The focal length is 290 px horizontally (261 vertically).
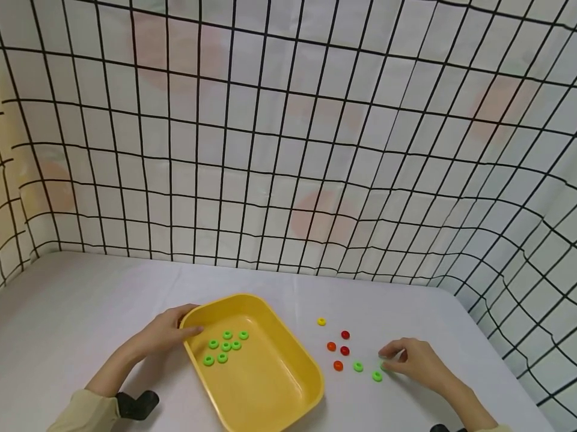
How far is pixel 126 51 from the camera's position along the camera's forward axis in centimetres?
46.3

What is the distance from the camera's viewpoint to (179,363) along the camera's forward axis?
479mm

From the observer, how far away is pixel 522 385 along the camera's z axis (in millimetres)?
562

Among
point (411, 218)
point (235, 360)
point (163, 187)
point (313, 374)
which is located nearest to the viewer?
point (313, 374)

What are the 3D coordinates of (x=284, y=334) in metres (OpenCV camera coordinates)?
(-0.008, 0.229, 0.503)

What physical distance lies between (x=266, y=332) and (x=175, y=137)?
0.443m

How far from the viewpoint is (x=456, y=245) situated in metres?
0.723

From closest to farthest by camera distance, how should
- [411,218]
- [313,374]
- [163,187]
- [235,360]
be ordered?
[313,374]
[235,360]
[163,187]
[411,218]

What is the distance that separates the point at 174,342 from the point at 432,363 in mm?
400

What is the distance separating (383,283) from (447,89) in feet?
1.643

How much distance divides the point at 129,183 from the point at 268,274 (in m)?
0.386

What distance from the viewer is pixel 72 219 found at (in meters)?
0.622

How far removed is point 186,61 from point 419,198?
0.538m

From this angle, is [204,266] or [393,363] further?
[204,266]

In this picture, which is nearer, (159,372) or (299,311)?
(159,372)

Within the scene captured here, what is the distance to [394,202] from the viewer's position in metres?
0.637

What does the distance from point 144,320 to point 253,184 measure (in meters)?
0.374

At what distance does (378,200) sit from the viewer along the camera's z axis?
0.627 meters

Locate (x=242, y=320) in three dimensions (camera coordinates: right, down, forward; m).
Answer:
(-0.088, 0.222, 0.548)

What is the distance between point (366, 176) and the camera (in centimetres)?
59.4

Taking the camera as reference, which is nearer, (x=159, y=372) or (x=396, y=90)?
(x=159, y=372)

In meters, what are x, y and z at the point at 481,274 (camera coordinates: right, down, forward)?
(0.482, 0.163, 0.740)

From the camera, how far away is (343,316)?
0.625m
